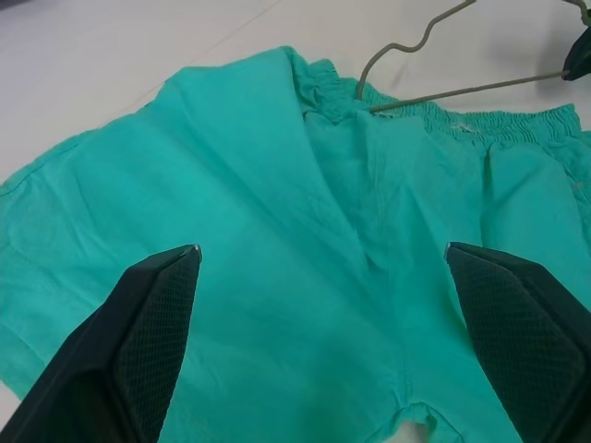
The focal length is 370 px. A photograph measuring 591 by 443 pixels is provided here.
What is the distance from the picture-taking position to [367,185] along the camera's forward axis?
229 millimetres

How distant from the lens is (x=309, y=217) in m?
0.209

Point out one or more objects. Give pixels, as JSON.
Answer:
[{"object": "gathered waistband", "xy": [406, 110]}]

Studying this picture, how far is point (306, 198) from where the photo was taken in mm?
217

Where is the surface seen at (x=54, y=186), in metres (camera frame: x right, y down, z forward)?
(-0.148, -0.022, 0.222)

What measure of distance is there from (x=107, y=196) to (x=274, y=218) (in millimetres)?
107

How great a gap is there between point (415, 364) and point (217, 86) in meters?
0.242

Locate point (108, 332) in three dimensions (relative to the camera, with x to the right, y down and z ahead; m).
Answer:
(-0.032, 0.019, 0.061)

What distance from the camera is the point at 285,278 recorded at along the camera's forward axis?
0.186m

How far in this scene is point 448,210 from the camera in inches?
8.95

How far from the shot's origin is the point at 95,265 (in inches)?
8.22

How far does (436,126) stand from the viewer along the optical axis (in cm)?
29.5

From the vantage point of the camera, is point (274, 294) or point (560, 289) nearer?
point (560, 289)

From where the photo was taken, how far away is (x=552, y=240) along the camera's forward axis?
0.215 m

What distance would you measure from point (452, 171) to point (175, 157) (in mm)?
188

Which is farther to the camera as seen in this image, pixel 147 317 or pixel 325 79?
pixel 325 79

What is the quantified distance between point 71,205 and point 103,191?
0.78 inches

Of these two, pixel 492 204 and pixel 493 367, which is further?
pixel 492 204
